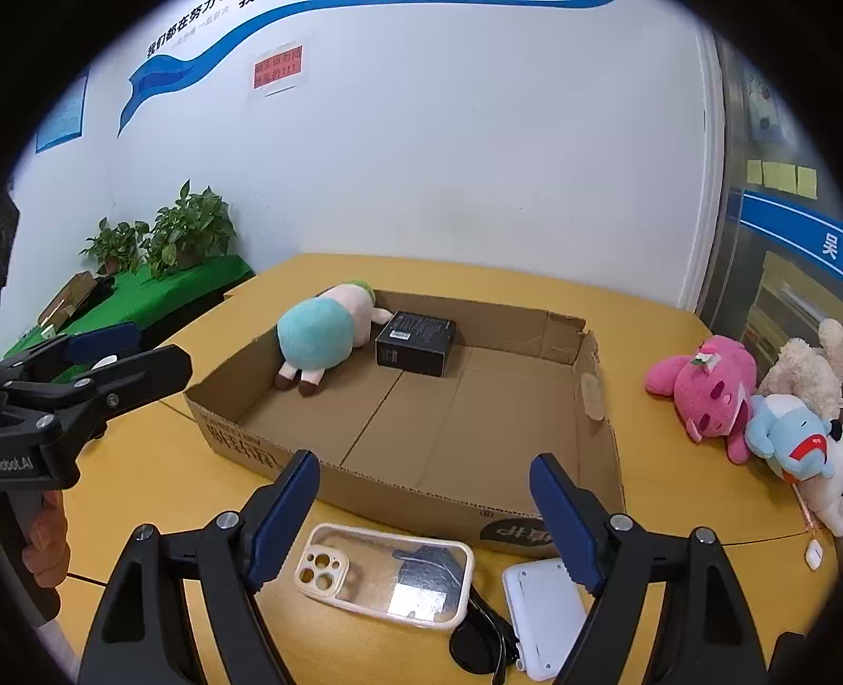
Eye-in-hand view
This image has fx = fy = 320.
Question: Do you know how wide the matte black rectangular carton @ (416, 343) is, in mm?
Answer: around 107 mm

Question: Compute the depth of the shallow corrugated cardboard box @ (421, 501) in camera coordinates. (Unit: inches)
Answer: around 8.6 in

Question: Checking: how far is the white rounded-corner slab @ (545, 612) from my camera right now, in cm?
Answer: around 17.7 cm

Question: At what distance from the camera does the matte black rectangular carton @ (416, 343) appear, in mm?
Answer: around 455 mm

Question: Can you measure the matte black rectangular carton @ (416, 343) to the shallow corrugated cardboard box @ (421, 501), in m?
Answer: around 0.268 m

